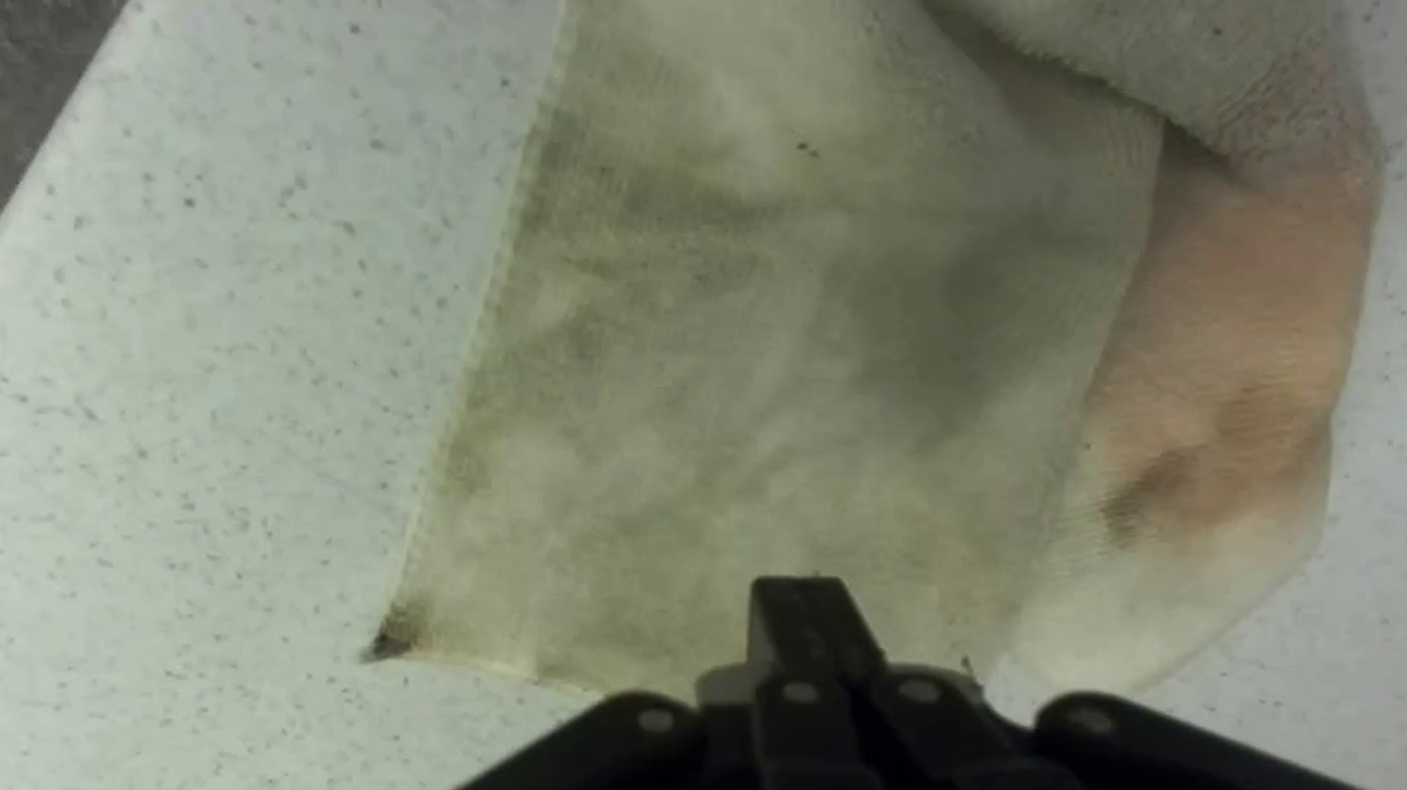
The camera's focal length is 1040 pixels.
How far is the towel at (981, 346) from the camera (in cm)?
23.4
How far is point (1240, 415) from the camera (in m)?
0.242
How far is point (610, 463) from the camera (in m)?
0.233
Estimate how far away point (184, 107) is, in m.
0.182
